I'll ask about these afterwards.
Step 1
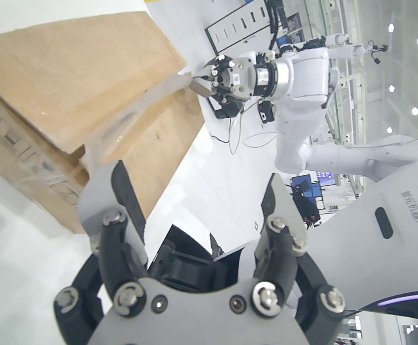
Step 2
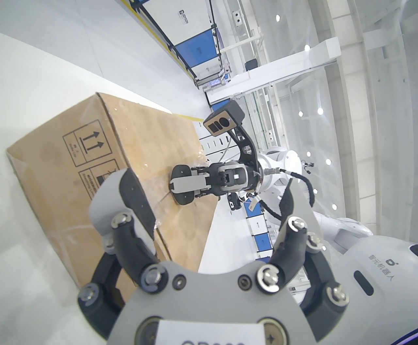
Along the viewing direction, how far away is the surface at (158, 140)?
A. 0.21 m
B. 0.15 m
A. 0.21 m
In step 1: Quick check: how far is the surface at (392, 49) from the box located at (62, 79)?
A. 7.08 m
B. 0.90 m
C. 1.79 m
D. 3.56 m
A. 7.08 m
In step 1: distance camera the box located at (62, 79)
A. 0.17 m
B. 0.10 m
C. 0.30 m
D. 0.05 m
A. 0.17 m
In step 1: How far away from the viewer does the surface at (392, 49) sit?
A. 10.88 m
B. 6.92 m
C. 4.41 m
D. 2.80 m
C. 4.41 m
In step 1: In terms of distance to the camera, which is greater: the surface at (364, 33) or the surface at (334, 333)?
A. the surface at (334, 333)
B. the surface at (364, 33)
B. the surface at (364, 33)
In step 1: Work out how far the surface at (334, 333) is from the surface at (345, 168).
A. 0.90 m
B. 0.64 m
B. 0.64 m
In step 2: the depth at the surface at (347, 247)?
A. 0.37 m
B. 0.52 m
B. 0.52 m
